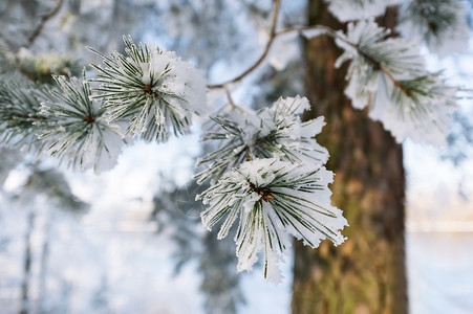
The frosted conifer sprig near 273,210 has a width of 9.0 centimeters.
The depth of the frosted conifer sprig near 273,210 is 31.2 centimeters.
